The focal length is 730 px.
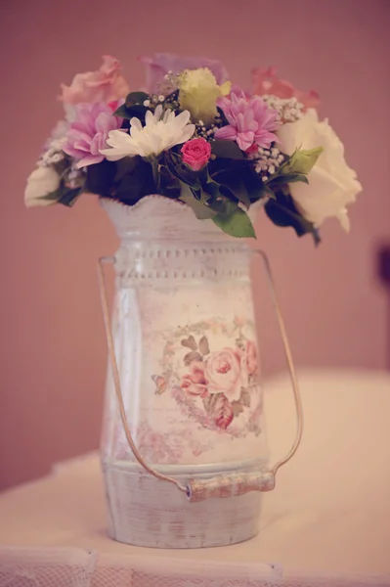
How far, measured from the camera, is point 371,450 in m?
1.18

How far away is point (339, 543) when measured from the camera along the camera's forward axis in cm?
74

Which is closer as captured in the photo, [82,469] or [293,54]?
[82,469]

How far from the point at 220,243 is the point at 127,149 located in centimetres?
15

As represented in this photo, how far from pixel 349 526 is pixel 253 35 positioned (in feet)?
7.01

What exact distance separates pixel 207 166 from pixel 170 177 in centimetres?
4

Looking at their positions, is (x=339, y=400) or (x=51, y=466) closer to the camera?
(x=339, y=400)

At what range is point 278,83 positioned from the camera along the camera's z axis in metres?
0.83

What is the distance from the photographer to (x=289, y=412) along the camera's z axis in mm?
1341

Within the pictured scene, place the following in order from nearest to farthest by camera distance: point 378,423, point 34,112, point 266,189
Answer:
point 266,189
point 378,423
point 34,112

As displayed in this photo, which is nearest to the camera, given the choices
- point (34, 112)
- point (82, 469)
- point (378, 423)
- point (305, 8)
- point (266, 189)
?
point (266, 189)

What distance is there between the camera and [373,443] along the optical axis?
1.21 m

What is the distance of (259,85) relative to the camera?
0.83 metres

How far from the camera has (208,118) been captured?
2.40 feet

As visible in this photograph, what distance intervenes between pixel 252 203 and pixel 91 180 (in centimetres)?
17

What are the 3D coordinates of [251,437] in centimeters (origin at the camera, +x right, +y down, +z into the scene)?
(6, 15, 76)

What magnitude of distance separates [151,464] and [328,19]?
250cm

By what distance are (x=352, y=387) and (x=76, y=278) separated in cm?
93

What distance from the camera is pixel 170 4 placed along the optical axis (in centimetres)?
235

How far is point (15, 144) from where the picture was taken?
197cm

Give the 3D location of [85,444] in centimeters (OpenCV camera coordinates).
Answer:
(-33, 45, 217)

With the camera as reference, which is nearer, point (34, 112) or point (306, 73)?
point (34, 112)

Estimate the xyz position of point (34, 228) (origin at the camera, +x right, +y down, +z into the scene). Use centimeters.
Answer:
(-44, -18, 202)
